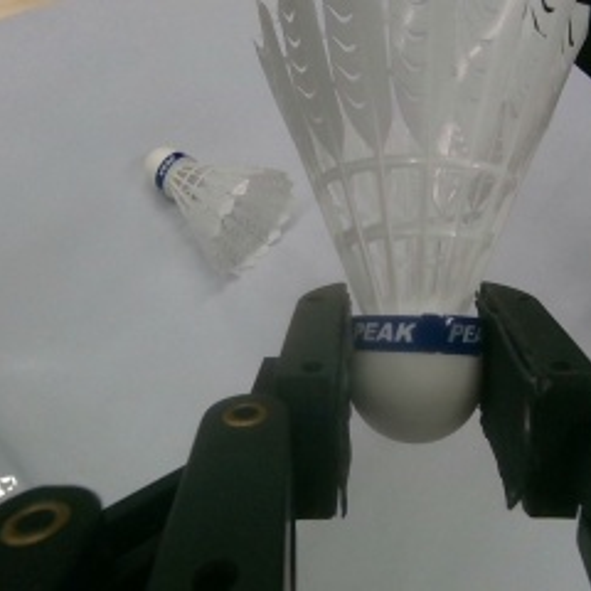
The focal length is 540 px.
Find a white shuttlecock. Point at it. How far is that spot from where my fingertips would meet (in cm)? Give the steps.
Where the fingertips would meet: at (407, 331), depth ≈ 11.4 cm
White shuttlecock: at (232, 200), depth ≈ 25.9 cm
Ahead = object depth - fingertip depth = 25.9 - 11.4 = 14.5 cm
Right of the fingertips ≈ -7.2 cm
Down from the fingertips ≈ -5.4 cm
Straight-line distance = sqrt(ahead^2 + right^2 + down^2) = sqrt(14.5^2 + (-7.2)^2 + (-5.4)^2) = 17.1 cm
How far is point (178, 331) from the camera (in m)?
0.28
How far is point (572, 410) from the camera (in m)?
0.07
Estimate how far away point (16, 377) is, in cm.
24.8
